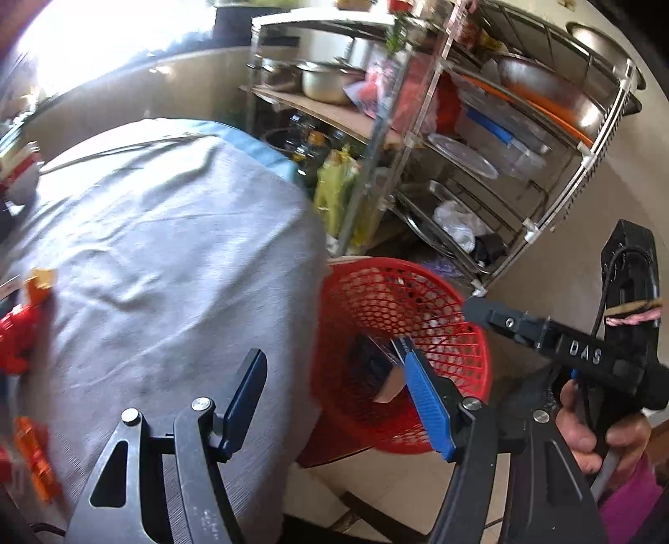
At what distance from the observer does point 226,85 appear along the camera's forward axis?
1.049 metres

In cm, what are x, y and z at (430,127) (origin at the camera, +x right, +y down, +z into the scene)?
(25.0, -41.2, 53.9)

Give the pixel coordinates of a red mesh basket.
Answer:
(422, 293)

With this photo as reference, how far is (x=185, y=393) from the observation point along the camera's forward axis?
0.150 metres

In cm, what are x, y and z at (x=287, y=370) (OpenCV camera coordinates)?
(-3.3, 6.0, 17.6)

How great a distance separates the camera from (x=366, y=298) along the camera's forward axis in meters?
0.371

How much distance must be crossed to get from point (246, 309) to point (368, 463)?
0.696m

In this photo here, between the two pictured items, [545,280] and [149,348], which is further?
[545,280]

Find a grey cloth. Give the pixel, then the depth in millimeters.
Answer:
[167, 251], 214 millimeters

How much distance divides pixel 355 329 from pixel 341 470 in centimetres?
51.4

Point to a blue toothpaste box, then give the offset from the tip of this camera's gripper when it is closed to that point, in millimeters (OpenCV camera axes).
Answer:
(370, 368), offset (49, 74, 199)

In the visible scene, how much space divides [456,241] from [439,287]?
0.247 meters

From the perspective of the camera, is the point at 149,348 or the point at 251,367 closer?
the point at 251,367

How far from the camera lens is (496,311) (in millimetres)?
142

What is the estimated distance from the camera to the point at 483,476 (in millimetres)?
43

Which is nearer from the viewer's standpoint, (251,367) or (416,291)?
(251,367)

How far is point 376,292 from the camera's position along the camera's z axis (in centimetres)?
36.8

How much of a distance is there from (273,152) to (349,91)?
1.230 ft

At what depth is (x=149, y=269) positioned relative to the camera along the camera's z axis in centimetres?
19.9

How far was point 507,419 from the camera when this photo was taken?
0.067 metres
